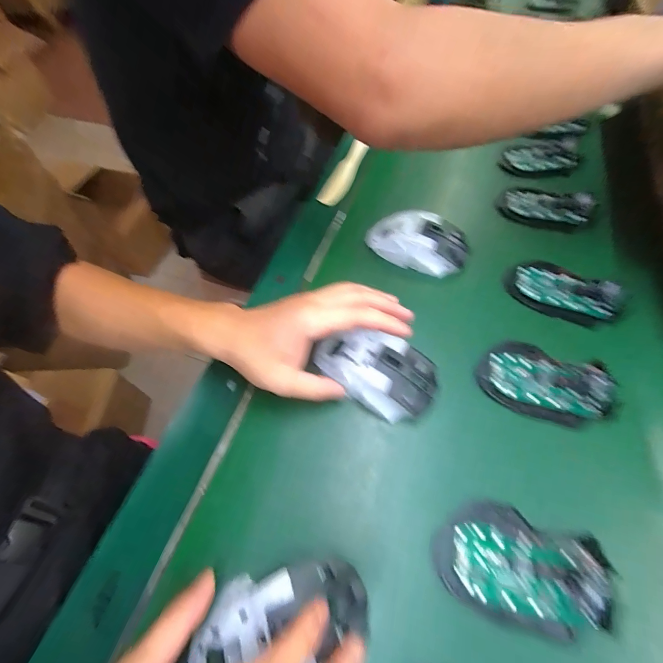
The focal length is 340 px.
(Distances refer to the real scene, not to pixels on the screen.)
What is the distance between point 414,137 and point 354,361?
198 mm

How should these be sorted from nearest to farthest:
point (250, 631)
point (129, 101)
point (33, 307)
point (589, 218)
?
point (250, 631)
point (33, 307)
point (589, 218)
point (129, 101)

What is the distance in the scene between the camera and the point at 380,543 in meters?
0.26

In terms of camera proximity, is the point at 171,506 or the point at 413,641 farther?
the point at 171,506

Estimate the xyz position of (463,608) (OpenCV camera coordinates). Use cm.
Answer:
(8.9, 18.8, 23.4)

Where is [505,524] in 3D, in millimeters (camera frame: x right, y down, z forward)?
(130, 145, 258)

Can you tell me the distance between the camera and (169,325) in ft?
0.96

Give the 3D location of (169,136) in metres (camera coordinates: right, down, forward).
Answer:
(-0.239, -0.288, 0.509)

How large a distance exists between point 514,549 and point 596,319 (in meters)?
0.24

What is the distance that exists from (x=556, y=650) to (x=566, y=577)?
0.142 ft

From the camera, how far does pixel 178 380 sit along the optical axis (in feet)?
3.83

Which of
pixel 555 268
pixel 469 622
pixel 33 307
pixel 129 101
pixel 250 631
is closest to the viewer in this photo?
pixel 250 631

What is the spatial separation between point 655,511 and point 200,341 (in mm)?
381

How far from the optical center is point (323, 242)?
426mm

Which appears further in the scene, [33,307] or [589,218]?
[589,218]

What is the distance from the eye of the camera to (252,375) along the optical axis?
27.6 cm

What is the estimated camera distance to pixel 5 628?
0.23 meters

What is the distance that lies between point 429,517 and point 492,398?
0.396ft

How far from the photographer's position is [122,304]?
304mm

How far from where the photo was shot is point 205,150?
0.52 metres

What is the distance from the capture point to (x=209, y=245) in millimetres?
646

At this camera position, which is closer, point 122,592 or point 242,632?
point 242,632

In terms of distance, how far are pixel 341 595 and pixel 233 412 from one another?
165 millimetres
